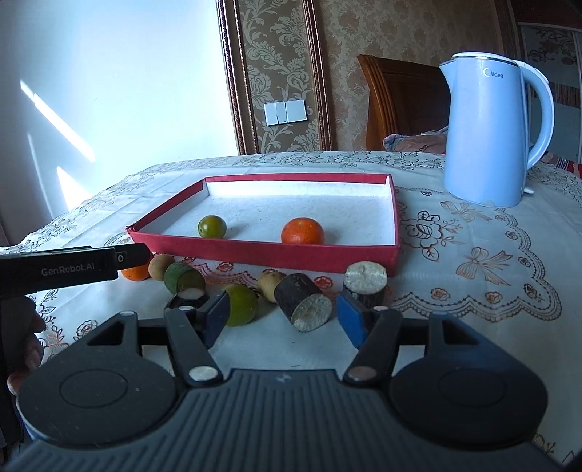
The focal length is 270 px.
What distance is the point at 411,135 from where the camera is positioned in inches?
46.79

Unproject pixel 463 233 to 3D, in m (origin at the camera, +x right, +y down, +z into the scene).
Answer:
(0.212, 0.005, 0.266)

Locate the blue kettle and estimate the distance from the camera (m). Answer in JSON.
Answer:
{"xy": [487, 126], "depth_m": 0.286}

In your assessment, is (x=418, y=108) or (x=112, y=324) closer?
(x=112, y=324)

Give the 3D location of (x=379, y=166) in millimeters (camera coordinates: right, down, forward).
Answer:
(196, -128, 514)

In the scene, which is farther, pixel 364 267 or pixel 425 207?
pixel 425 207

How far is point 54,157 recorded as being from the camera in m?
0.793

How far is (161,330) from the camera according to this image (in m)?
0.080

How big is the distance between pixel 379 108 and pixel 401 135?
170 mm

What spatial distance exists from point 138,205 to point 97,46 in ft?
2.729

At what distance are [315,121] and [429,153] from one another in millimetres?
613

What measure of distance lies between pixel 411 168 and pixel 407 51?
119.9 cm

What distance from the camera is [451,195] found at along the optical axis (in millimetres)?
364

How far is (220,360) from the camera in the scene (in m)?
0.173

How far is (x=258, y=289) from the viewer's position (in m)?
0.220

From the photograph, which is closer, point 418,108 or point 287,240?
point 287,240

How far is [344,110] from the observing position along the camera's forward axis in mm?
1169

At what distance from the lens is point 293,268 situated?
259mm
